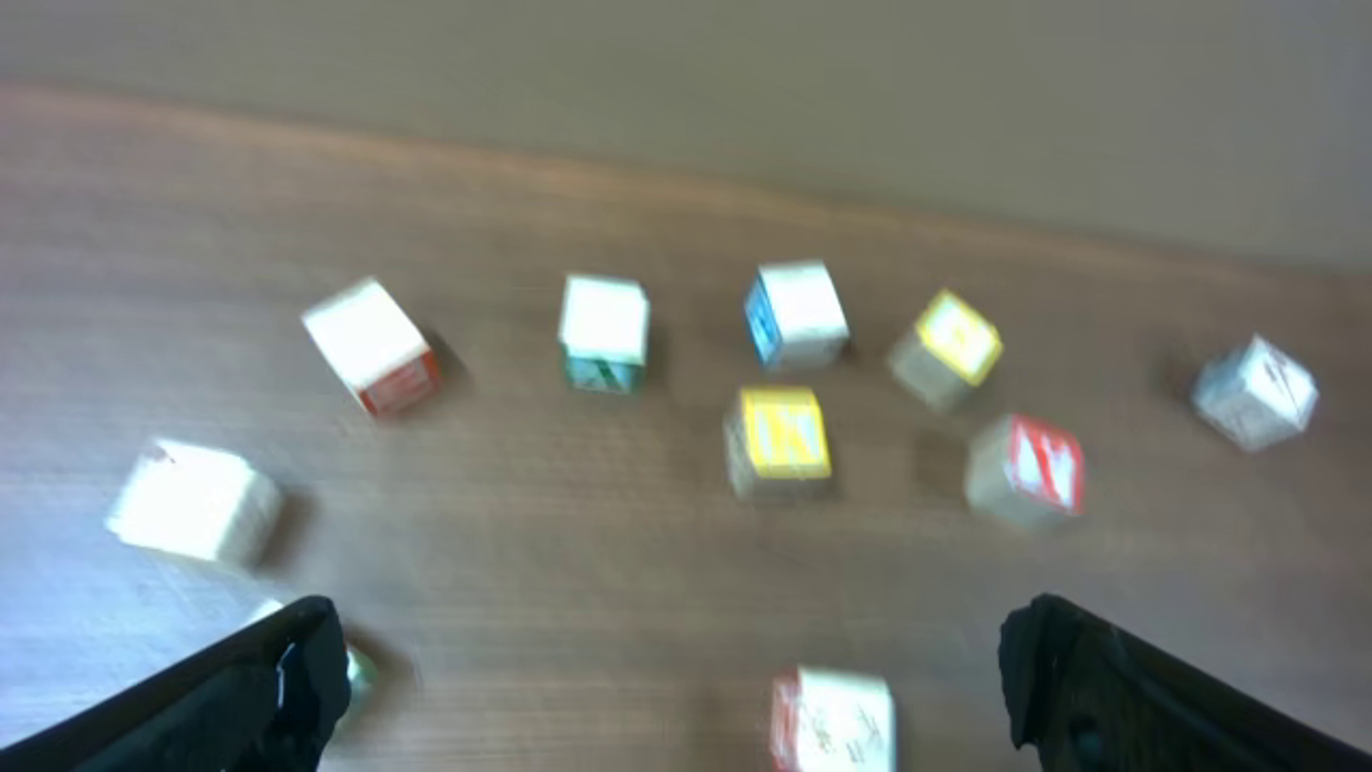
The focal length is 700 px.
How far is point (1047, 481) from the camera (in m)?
0.272
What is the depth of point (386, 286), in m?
0.294
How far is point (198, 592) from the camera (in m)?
0.230
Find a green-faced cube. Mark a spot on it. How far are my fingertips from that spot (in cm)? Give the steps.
Where the fingertips would meet: at (679, 633), depth ~ 9.5 cm
Green-faced cube: at (603, 333), depth ~ 26.7 cm
Ahead = object depth - fingertip depth = 26.7 - 9.5 = 17.2 cm
Right of the fingertips ~ -3.1 cm
Down from the fingertips ~ -5.4 cm
Total distance = sqrt(ahead**2 + right**2 + down**2) = sqrt(17.2**2 + (-3.1)**2 + (-5.4)**2) = 18.3 cm
